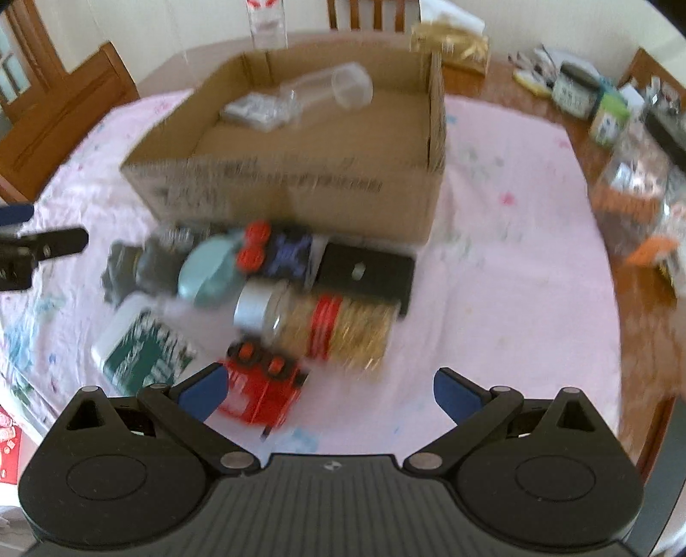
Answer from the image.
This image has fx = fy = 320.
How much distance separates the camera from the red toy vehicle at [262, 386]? ~17.4 cm
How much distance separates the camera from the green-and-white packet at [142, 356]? ~17.0 cm
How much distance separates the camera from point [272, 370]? ~17.6 cm
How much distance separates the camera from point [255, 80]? ~35.2 cm
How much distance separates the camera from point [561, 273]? ~21.7 cm
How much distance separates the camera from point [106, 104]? ~47.2 cm
